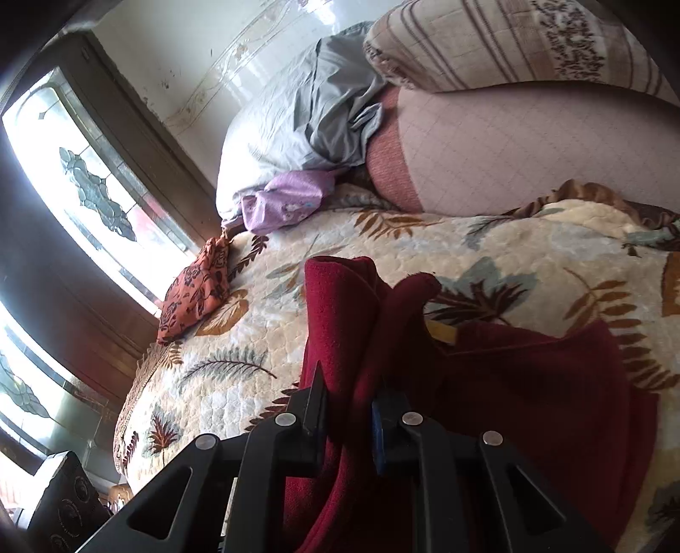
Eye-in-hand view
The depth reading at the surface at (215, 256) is 57.9 centimeters.
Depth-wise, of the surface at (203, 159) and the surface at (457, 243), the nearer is the surface at (457, 243).
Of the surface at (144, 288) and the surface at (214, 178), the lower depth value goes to the surface at (144, 288).
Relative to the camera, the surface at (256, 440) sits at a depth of 6.5 centimeters.
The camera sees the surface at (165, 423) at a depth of 36.7 centimeters.
